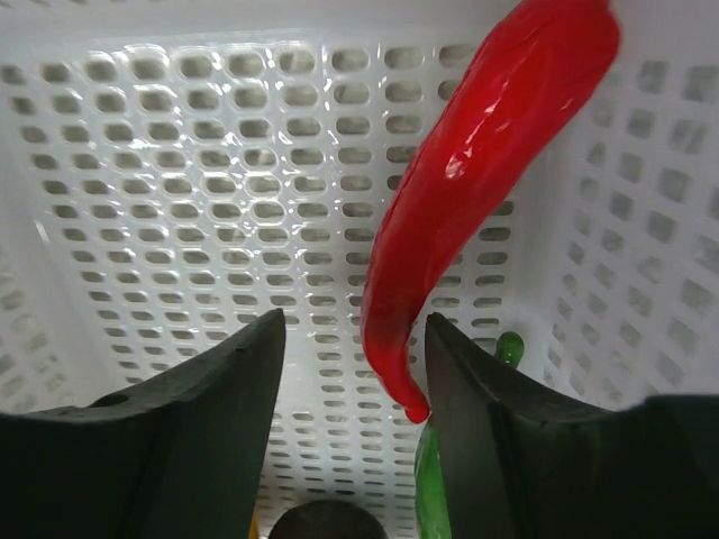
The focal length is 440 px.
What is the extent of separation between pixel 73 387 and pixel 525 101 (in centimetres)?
21.2

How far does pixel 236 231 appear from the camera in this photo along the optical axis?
0.162 meters

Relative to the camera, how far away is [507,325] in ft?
0.558

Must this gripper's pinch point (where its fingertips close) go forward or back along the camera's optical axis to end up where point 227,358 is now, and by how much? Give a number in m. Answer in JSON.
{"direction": "back", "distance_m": 0.048}

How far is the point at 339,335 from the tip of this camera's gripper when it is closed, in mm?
33

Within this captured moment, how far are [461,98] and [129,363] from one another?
0.603 ft

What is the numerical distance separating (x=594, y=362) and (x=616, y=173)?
0.057 m

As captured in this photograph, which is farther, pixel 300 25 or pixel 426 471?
pixel 426 471

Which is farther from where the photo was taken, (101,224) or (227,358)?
(101,224)

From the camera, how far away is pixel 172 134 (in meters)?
0.146

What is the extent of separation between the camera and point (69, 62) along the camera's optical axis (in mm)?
137

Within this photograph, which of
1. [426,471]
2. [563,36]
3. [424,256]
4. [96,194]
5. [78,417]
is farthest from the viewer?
[426,471]

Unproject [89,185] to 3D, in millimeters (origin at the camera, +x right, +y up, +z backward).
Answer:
(-101, 30, -158)

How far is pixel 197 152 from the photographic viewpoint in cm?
14.8

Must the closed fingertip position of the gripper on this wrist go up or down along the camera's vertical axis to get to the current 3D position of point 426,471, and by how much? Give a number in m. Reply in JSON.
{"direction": "down", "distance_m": 0.071}

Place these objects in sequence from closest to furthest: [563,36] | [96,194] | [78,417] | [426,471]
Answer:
[78,417] → [563,36] → [96,194] → [426,471]

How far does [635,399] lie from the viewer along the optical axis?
0.385 feet

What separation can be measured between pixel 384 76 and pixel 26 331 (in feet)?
0.550

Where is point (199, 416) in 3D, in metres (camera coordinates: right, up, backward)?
(-0.031, -0.027, -0.080)

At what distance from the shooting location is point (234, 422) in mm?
99

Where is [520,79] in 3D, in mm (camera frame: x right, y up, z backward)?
(34, 42, -97)

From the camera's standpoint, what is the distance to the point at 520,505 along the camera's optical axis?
0.063 m

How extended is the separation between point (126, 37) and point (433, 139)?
0.098m

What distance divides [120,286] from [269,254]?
0.067 m

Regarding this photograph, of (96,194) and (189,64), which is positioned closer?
(189,64)

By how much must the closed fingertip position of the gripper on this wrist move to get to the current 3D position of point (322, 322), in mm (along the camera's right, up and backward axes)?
(-13, -4, -30)

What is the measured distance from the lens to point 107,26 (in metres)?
0.128
